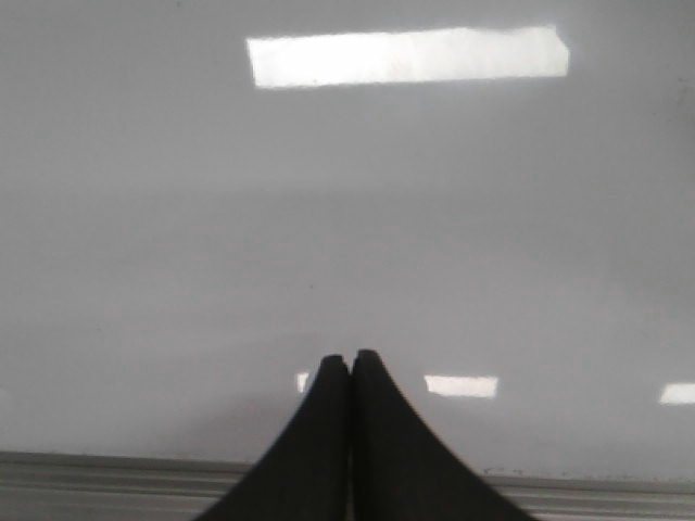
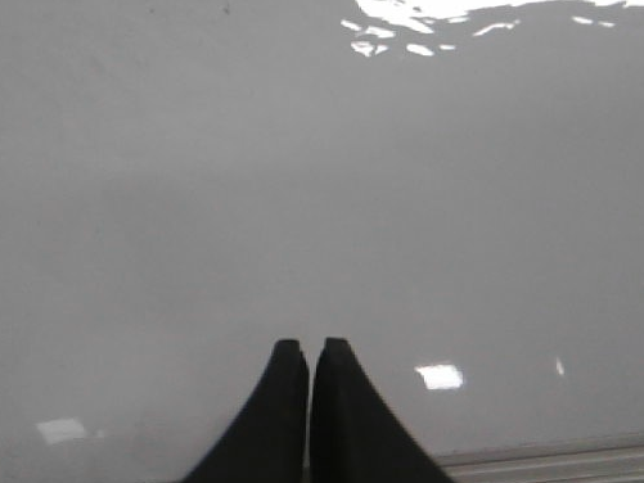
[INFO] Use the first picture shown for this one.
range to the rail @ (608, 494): 143 mm
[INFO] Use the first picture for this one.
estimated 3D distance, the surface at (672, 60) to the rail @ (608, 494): 126 mm
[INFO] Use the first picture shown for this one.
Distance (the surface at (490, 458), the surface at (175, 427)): 91 mm
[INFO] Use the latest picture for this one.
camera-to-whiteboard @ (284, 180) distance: 159 mm
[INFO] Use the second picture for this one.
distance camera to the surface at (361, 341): 153 mm
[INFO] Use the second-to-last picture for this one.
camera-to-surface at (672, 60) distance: 160 mm
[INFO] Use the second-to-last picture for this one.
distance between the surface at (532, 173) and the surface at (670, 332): 62 mm
